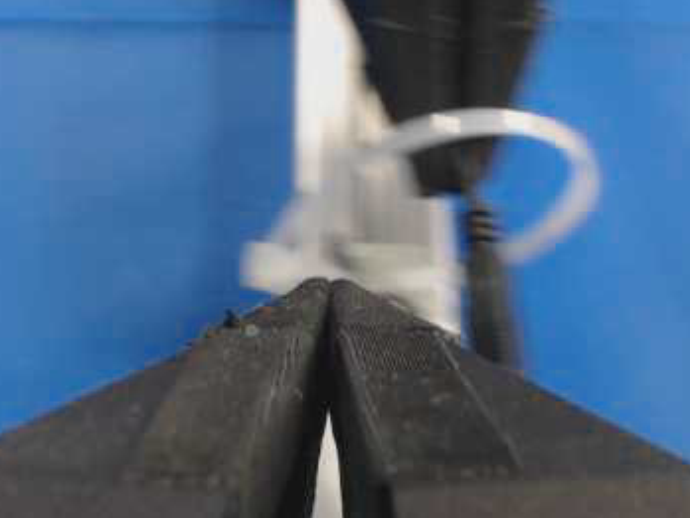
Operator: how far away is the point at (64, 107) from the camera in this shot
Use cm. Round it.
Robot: Close to 30 centimeters.
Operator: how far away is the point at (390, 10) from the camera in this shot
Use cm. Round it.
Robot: Close to 19 centimeters.
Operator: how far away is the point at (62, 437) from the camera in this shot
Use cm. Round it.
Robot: Close to 9 centimeters.
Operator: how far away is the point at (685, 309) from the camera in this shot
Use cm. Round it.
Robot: Close to 28 centimeters.
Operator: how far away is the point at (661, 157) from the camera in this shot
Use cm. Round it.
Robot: Close to 30 centimeters.
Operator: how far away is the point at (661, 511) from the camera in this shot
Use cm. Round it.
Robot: Close to 7 centimeters.
